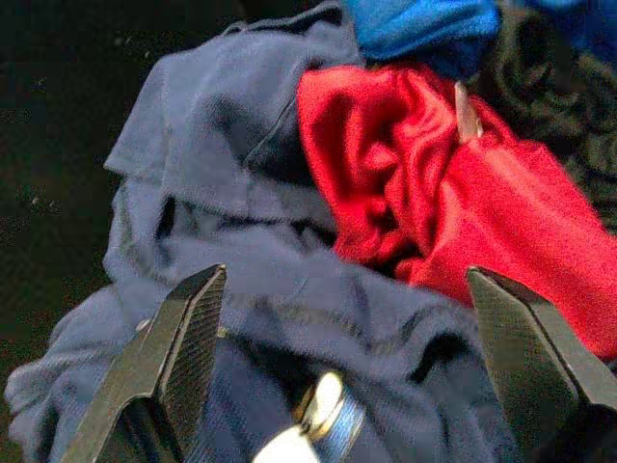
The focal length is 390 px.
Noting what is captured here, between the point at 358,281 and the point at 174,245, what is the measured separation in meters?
0.08

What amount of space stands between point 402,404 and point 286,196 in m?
0.10

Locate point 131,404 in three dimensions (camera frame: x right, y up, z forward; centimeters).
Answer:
(-2.8, -2.8, 6.2)

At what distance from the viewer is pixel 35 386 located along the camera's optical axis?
137 mm

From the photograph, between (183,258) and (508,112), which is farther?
(508,112)

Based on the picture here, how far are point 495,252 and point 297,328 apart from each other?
83mm

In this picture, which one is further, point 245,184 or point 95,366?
point 245,184

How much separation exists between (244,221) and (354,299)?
0.06 metres

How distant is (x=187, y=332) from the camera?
78mm

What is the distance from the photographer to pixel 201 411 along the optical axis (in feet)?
0.28

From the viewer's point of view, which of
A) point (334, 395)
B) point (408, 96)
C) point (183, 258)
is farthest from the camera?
point (408, 96)

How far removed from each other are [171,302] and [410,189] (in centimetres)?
11.6

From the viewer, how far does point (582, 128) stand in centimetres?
19.6

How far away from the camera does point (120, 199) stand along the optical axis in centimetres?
18.7

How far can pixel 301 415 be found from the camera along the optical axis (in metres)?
0.11

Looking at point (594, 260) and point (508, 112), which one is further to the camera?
point (508, 112)

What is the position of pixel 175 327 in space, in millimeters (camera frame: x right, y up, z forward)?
(-26, -20, 77)

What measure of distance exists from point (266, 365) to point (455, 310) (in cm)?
6.3

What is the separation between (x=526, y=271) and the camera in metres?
0.14

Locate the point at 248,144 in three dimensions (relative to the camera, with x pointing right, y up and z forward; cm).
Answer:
(-2.6, 3.7, 17.4)

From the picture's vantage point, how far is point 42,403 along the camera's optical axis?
13.2 cm

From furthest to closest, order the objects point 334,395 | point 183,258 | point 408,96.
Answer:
1. point 408,96
2. point 183,258
3. point 334,395

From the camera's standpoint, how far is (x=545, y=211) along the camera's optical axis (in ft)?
0.47
